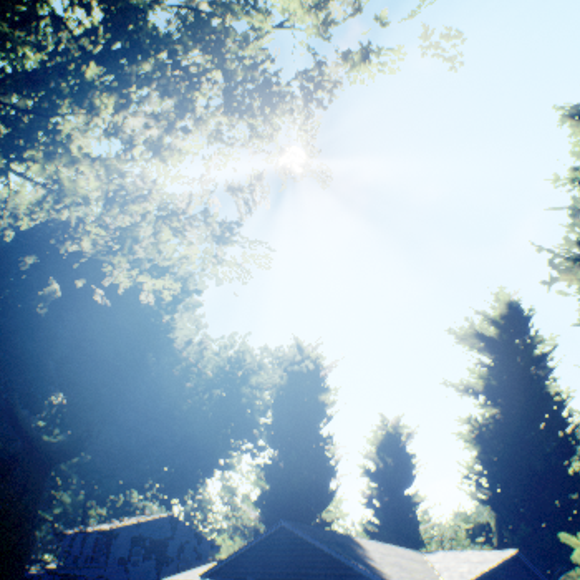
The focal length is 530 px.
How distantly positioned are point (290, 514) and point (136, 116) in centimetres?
3173

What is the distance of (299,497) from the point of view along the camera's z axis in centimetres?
3448

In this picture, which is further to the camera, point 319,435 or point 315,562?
point 319,435

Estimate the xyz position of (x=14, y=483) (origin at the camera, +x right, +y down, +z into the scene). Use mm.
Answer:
(-22537, 15705, 44056)

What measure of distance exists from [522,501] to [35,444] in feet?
106

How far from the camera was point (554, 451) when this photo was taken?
3413cm

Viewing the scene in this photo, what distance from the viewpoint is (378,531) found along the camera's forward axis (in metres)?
40.0

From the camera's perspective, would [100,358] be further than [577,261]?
Yes

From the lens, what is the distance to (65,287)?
106 ft

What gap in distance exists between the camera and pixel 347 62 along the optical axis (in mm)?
9078

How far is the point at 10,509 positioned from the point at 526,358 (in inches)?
1292

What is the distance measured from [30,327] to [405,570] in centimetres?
2291

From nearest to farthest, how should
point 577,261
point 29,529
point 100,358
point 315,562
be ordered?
1. point 577,261
2. point 315,562
3. point 100,358
4. point 29,529

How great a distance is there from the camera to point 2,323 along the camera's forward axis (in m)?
32.9

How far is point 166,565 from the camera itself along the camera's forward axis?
48875 millimetres

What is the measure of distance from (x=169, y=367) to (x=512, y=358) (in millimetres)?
24387

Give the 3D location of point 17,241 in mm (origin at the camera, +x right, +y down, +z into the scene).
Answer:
(-16935, -3077, 33013)

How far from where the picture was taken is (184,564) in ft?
164

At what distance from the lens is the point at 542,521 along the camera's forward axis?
1303 inches

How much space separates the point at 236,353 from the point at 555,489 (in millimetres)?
21438

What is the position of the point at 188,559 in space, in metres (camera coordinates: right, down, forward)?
(-10.16, 26.76, 53.84)

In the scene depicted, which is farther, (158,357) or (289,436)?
(289,436)

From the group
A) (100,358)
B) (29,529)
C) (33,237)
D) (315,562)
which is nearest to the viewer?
(315,562)
